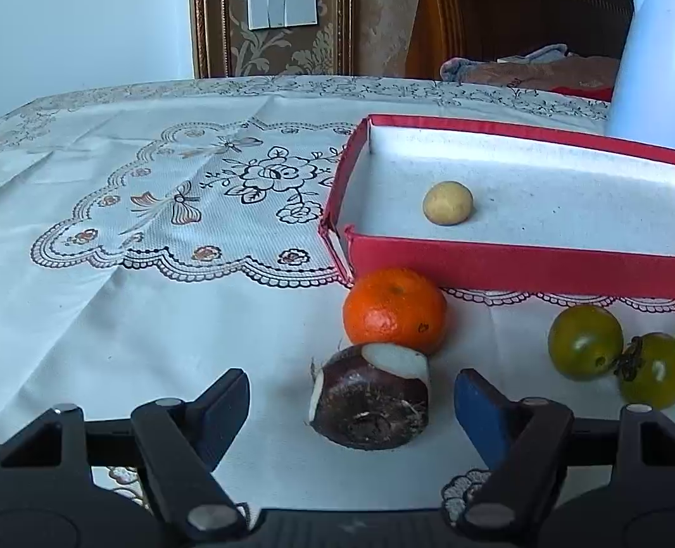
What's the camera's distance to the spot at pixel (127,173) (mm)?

377 millimeters.

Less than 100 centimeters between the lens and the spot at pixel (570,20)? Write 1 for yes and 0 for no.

0

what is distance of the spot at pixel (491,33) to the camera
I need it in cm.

125.4 centimeters.

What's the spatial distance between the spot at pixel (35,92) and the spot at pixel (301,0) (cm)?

62.6 centimeters.

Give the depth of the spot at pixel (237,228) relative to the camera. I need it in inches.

11.6 inches.

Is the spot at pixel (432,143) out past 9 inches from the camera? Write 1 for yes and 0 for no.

1

